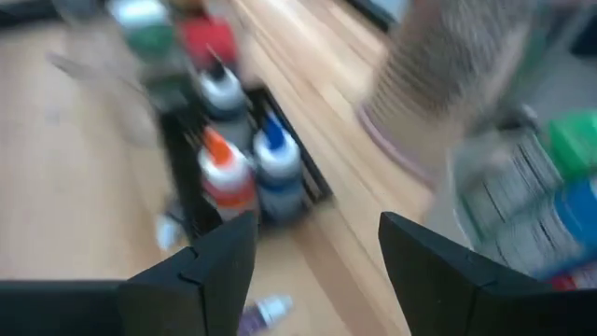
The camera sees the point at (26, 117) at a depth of 14 inches.
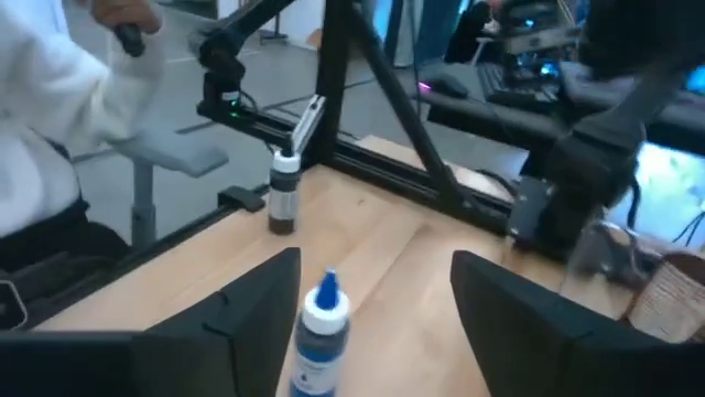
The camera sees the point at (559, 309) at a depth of 3 inches.
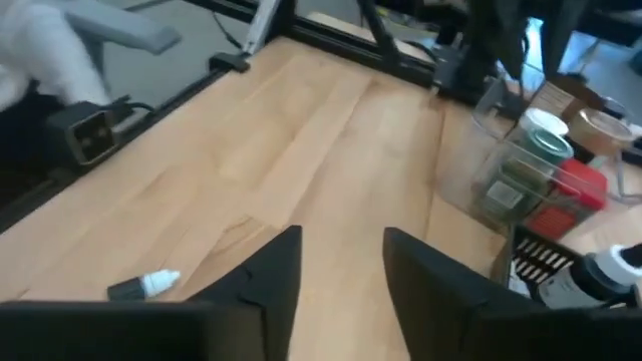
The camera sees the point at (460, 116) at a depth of 21 inches.
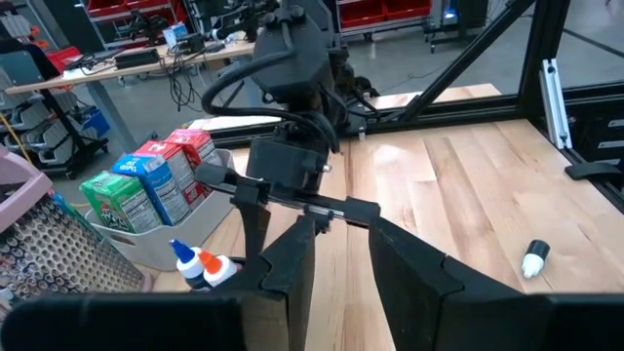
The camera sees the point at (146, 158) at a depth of 17 inches.
